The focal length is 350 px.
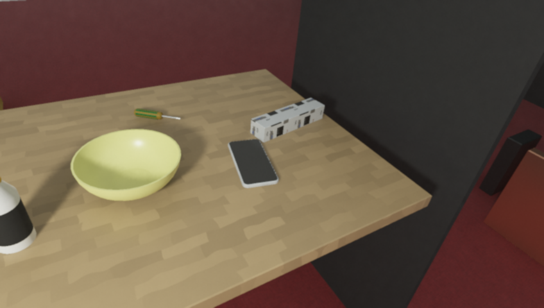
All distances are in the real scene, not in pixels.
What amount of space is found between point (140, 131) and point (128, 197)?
0.535 feet

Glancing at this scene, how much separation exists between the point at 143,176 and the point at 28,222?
188 mm

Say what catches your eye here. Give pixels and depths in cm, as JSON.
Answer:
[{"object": "screwdriver", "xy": [151, 114], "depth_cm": 79.6}, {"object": "phone", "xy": [252, 163], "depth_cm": 68.9}, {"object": "bowl", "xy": [126, 163], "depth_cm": 66.1}, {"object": "box", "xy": [286, 119], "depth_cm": 78.0}]

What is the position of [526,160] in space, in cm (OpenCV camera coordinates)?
(102.3, 2.5, 142.3)

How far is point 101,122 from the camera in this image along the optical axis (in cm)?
77.7

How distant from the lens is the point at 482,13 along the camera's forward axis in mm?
620

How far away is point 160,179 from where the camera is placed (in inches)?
22.01

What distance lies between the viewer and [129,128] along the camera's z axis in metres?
0.767

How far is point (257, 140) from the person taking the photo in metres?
0.758

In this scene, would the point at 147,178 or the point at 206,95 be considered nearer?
the point at 147,178

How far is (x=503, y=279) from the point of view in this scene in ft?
4.596

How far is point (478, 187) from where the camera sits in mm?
1868

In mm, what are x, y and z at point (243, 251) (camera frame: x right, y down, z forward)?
(-43, 146, 529)

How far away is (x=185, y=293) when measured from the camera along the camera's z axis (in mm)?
467

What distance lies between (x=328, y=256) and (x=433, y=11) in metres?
0.865

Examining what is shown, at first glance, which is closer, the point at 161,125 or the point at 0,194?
the point at 0,194

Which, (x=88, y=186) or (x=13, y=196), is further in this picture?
(x=88, y=186)

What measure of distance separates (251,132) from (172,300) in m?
0.416
